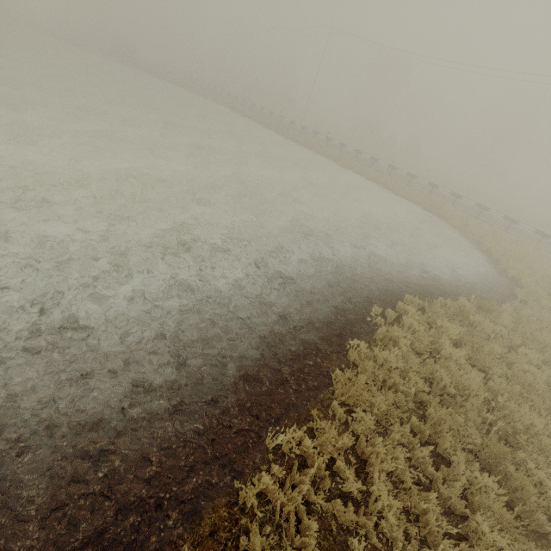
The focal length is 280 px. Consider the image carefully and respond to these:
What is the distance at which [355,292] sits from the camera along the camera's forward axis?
8391mm

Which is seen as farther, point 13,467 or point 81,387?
point 81,387

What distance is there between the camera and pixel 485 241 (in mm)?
16484

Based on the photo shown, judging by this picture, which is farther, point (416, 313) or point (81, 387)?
point (416, 313)

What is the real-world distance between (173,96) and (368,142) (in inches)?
1159

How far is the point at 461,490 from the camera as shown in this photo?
4008 millimetres

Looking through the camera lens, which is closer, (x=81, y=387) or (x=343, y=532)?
(x=343, y=532)

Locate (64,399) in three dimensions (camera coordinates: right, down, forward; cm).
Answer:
(-308, 180, 401)

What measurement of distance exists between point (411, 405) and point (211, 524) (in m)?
4.11

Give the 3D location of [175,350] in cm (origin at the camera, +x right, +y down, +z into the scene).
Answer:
(-187, 141, 514)

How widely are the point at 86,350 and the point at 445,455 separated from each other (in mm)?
6499

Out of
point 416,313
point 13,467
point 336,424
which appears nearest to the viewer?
point 13,467

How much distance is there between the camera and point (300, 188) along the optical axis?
16406mm

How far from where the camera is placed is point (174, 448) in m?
3.85

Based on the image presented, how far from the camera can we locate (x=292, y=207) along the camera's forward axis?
13.4m

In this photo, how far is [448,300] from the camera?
8875mm

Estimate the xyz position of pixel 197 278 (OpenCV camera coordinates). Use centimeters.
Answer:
(-200, 8, 706)

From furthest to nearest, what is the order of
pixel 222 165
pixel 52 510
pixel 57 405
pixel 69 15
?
pixel 69 15
pixel 222 165
pixel 57 405
pixel 52 510

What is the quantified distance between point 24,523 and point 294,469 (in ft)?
10.1

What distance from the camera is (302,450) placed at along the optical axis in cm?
417
